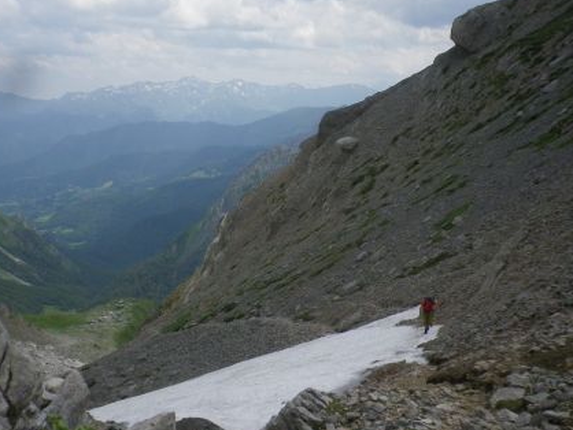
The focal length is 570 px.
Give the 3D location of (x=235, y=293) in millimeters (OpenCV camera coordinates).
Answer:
(-6240, 9581, 68904)

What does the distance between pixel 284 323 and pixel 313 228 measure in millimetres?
32528

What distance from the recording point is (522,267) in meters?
28.3

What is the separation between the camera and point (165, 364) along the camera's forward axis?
48710 mm

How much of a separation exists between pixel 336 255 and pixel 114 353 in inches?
1061

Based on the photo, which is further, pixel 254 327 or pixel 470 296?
pixel 254 327

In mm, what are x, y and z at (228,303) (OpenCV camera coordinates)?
(-6694, 10172, 65217)

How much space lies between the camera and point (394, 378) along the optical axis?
894 inches

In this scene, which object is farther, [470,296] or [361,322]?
[361,322]

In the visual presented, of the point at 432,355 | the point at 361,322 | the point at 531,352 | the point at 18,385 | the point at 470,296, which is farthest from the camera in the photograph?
the point at 361,322

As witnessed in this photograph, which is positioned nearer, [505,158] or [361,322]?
[361,322]

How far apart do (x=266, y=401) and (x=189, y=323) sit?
141ft

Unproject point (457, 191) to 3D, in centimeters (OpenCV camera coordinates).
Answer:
(1675, -235, 5570)

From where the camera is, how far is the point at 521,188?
4628 centimetres

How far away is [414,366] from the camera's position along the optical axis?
76.6 feet

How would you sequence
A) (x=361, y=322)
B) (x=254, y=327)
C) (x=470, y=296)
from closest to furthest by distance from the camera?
(x=470, y=296) < (x=361, y=322) < (x=254, y=327)

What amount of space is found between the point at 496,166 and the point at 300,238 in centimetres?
2993

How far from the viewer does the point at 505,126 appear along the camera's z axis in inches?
2510

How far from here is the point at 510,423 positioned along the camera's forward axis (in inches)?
598

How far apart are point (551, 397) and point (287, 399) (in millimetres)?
12030

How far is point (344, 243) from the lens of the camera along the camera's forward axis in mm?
62134

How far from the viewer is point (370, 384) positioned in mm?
22872

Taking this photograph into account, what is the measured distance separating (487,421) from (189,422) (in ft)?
40.0
